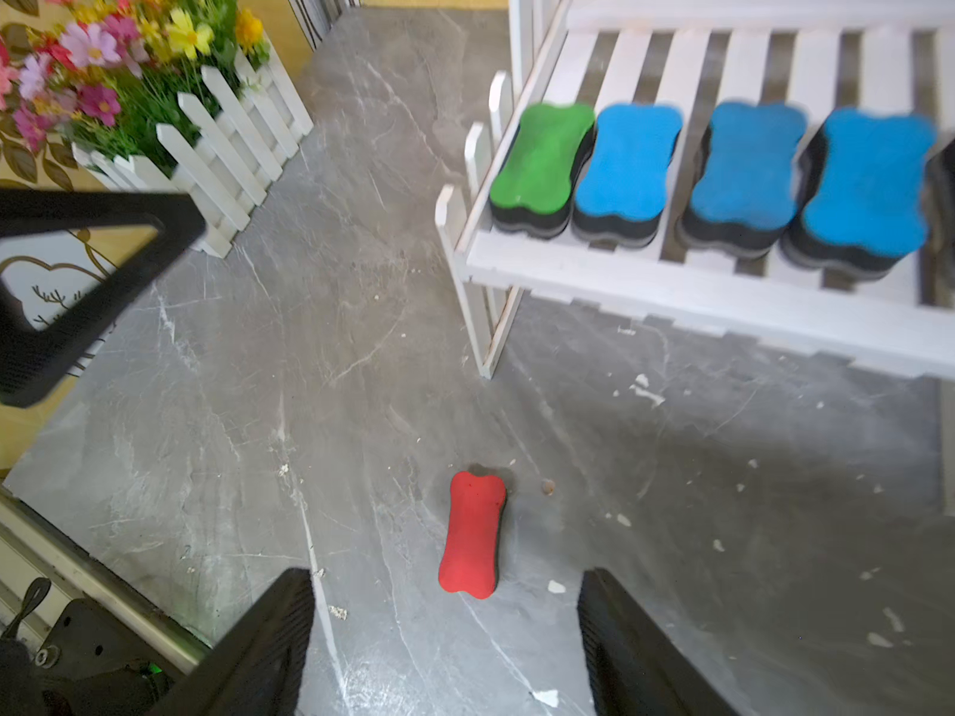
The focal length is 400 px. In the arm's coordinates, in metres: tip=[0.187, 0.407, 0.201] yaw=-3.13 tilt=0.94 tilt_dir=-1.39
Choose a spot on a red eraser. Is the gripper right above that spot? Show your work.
Red eraser: at (468, 573)
Where the gripper would land: (504, 580)
Offset right in the picture ~ -0.020 m
Offset up in the picture ~ 0.004 m
Picture right, in the arm's axes = (cos(yaw), sin(yaw)) = (cos(-3.13), sin(-3.13)) = (-1.000, -0.012)
Picture up, in the arm's axes = (-sin(yaw), cos(yaw)) = (0.012, -1.000)
Move = offset right * picture right + offset up * picture up = -0.020 * (-1.000, -0.012) + 0.004 * (0.012, -1.000) = (0.020, -0.004) m
Goal = tip + move = (0.187, 0.407) + (0.020, -0.004) = (0.207, 0.403) m
Length of the move = sqrt(0.020**2 + (-0.004)**2) = 0.02040 m
Lined up (within 0.02 m)? 0.02040 >= 0.02, so no
